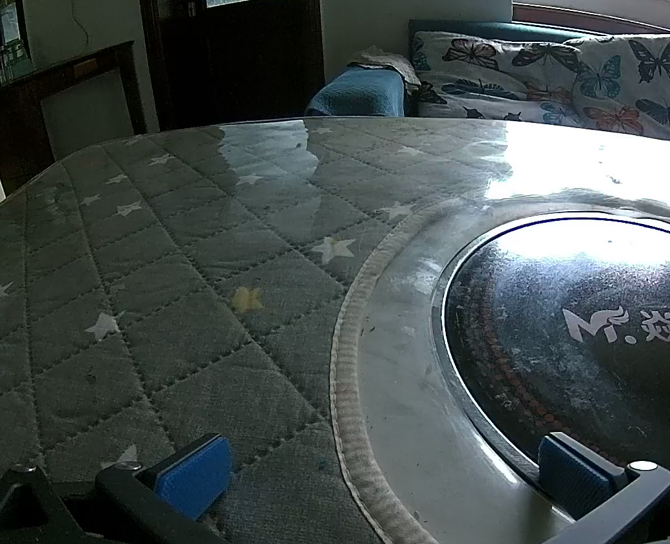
Taking depth into account, what's the distance between pixel column 256, row 178 and pixel column 192, row 387? (Unit: inches)
9.0
depth of pixel column 192, row 387
(Unit: inches)
7.4
how far away is pixel column 37, row 111 from pixel column 408, row 403
(Unit: inches)
116.2
